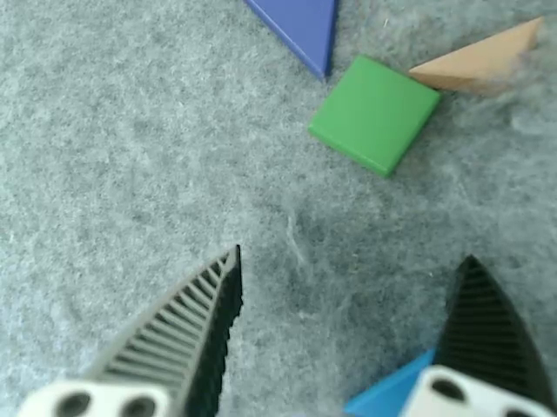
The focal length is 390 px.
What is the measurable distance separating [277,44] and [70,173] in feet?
0.37

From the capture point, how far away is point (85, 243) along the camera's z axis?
6.89 inches

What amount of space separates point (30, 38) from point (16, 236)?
106mm

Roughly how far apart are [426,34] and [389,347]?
0.12m

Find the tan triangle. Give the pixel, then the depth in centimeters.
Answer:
(483,61), 13.8 centimeters

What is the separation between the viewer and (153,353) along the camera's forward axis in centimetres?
8.6

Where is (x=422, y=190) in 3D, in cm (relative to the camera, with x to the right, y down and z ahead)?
(5.3, -0.6, 14.3)

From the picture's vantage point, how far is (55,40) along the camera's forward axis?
20.2 cm

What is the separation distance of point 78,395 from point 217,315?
34 mm

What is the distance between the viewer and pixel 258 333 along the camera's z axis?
14.9cm

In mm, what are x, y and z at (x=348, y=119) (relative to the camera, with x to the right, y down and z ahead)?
(26, -33, 145)

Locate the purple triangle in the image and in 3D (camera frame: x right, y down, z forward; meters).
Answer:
[300, 26], at (0.009, -0.073, 0.157)

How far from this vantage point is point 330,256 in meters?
0.15

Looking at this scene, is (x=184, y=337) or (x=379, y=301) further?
(x=379, y=301)

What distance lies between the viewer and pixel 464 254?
136 millimetres

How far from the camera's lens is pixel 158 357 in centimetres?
8.5

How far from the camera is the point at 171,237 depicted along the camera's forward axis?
0.17 meters

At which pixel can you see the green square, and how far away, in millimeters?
(376, 114), 143 millimeters

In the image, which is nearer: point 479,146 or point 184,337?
point 184,337

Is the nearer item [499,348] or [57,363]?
[499,348]
